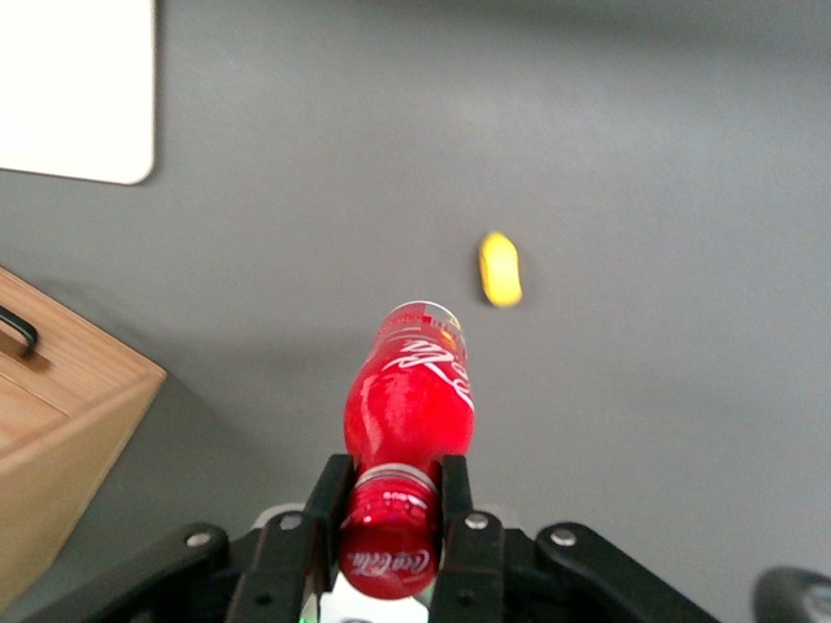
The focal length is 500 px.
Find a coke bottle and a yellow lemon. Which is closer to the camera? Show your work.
Coke bottle: at (408, 404), depth ≈ 16.0 cm
Yellow lemon: at (499, 269), depth ≈ 59.6 cm
Comparison: 16.0 < 59.6
Answer: coke bottle
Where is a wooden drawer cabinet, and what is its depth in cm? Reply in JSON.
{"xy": [53, 441], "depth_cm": 46.7}
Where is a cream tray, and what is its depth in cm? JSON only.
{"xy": [74, 86], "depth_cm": 58.9}
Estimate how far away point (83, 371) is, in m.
0.559
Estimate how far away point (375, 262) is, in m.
0.636
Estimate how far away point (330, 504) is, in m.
0.122
